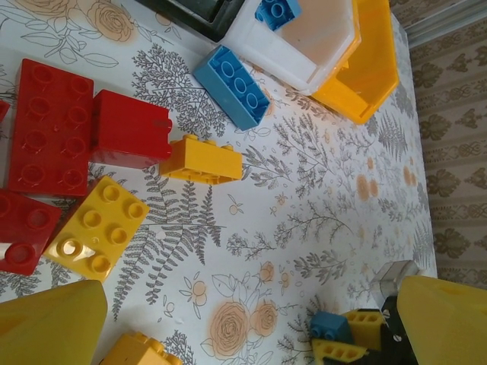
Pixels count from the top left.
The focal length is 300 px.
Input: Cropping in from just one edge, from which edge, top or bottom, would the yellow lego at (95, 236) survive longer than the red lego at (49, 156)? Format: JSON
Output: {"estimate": "top"}
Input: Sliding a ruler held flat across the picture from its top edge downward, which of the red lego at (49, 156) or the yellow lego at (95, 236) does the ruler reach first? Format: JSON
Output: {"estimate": "the red lego"}
